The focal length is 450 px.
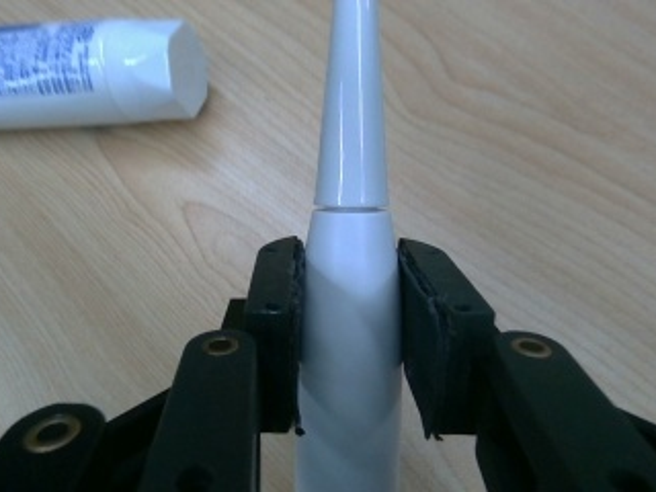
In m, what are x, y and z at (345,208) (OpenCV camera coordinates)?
(0.003, -0.008, 0.090)

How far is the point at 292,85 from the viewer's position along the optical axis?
0.197 metres

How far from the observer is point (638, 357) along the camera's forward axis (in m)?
0.161

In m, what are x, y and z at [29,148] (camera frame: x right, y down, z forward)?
(-0.132, -0.043, 0.190)

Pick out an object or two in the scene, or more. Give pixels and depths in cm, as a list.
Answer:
- white toothbrush (351,236): 8.9 cm

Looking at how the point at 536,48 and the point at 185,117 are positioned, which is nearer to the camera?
the point at 185,117

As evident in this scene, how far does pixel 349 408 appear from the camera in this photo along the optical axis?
0.298 ft

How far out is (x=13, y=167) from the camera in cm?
18.7

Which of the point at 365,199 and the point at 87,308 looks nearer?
the point at 365,199

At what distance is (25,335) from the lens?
0.543ft

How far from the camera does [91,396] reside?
15.8 centimetres

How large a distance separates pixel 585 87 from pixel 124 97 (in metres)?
0.189

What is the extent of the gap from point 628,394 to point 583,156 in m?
0.091

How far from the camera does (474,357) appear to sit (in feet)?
0.245

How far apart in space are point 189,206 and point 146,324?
5.0 centimetres

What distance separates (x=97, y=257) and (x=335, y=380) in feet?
0.420

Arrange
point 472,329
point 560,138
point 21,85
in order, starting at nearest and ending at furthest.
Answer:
point 472,329
point 21,85
point 560,138

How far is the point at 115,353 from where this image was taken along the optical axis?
0.163 meters
